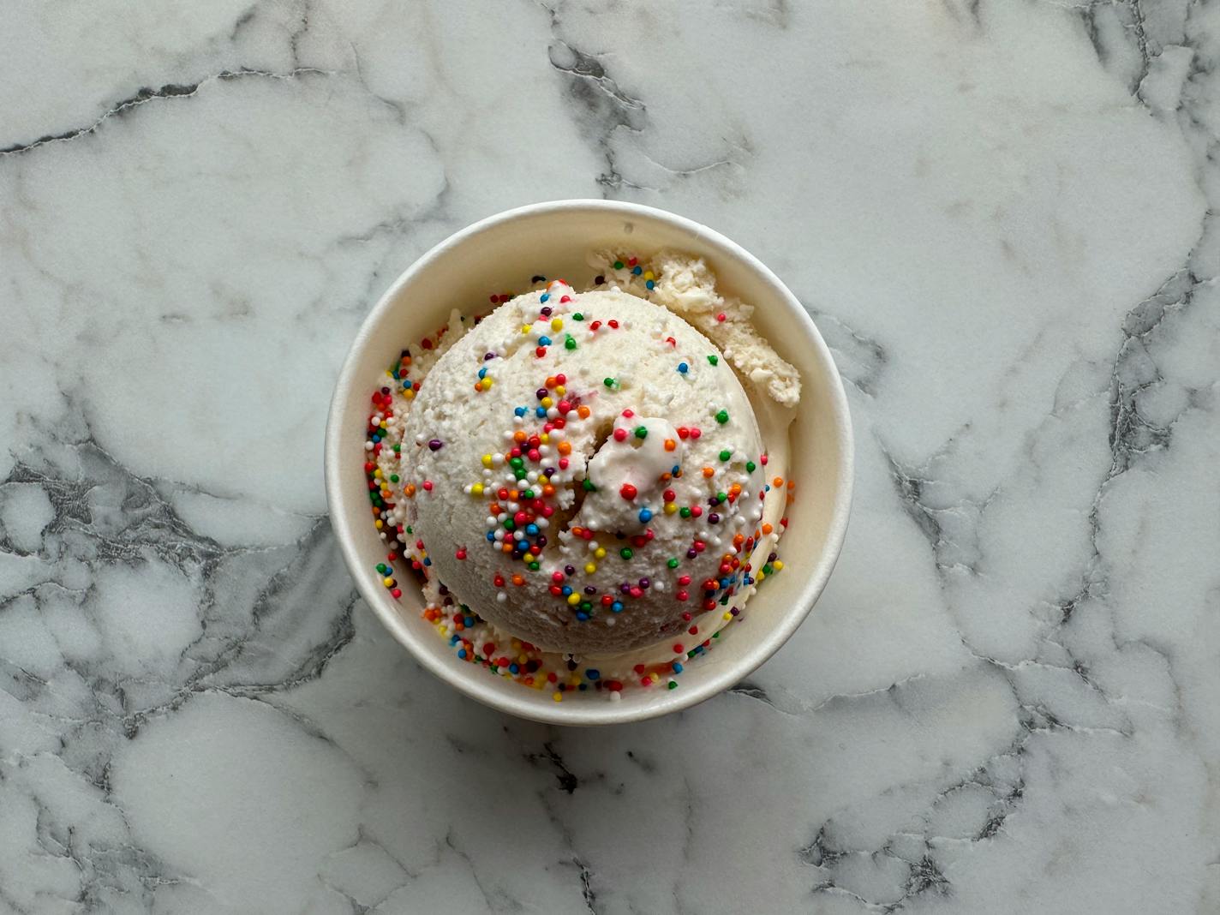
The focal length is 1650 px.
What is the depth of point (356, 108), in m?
0.34
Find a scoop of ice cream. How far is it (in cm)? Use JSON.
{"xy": [583, 474], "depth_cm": 28.3}
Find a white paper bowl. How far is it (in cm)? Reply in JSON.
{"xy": [564, 255], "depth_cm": 31.9}
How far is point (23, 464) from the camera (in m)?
0.34
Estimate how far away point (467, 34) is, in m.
0.34
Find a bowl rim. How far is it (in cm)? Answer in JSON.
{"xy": [606, 708], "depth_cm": 30.4}
